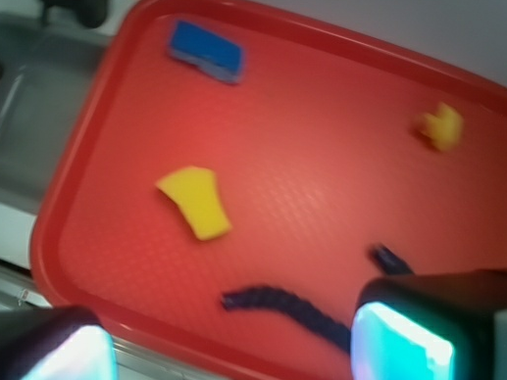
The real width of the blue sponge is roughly 0.032 m.
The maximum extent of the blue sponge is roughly 0.067 m.
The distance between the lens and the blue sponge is 0.271 m.
